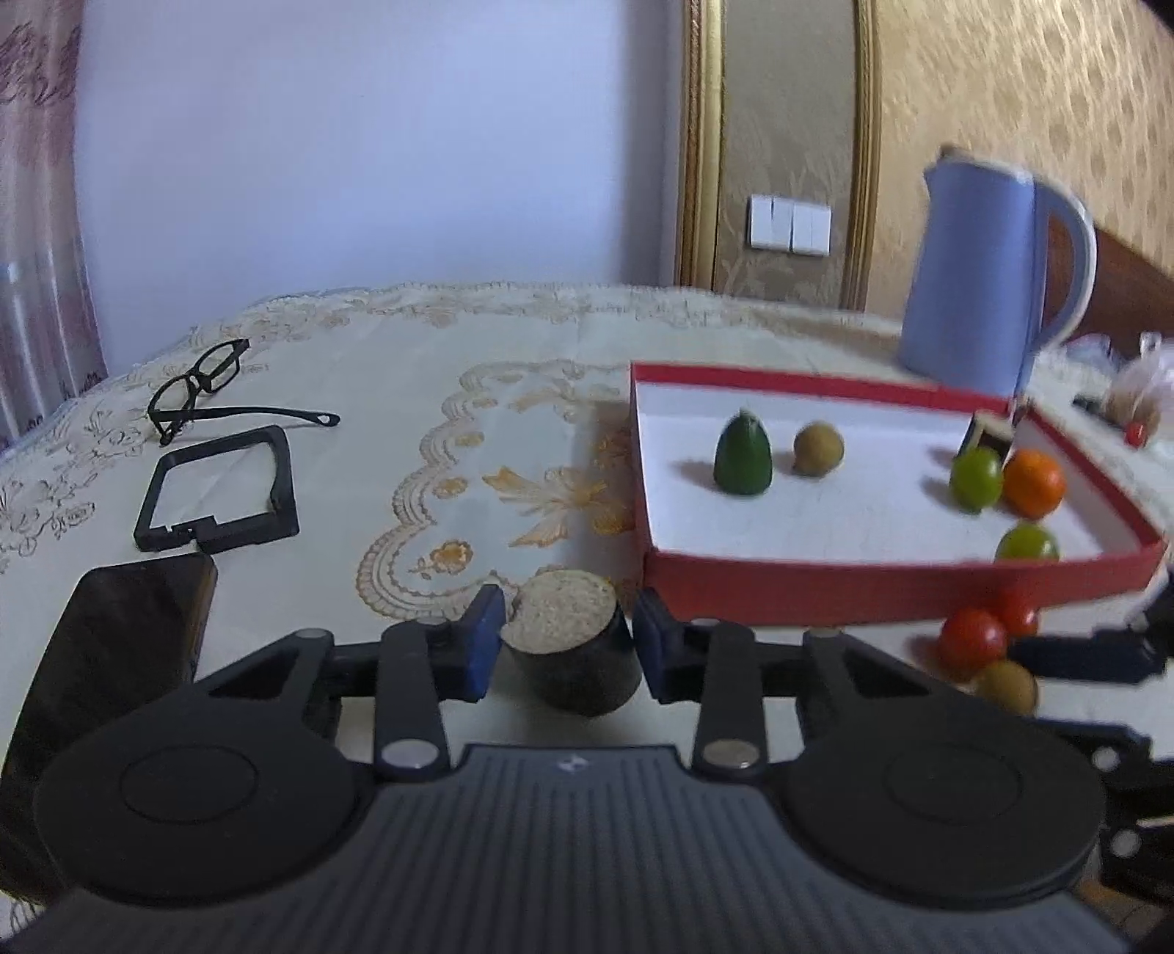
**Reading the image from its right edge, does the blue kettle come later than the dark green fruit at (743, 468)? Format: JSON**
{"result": "no"}

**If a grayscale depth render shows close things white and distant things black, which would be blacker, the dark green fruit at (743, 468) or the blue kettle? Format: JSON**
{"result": "the blue kettle"}

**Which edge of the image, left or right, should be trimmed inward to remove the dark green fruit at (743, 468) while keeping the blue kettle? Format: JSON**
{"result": "left"}

